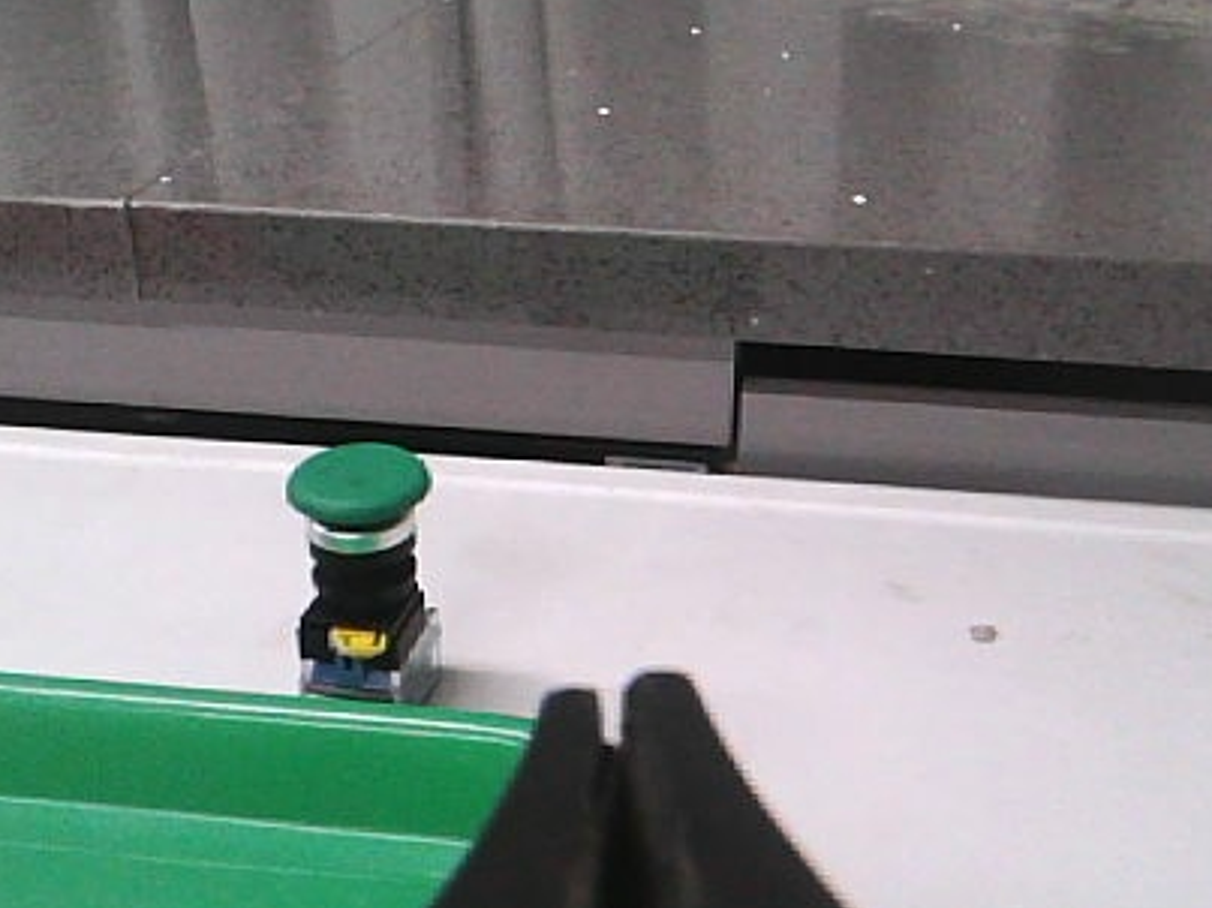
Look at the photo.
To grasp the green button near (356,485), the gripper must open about 3.7 centimeters.
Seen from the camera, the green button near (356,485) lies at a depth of 39.0 centimeters.
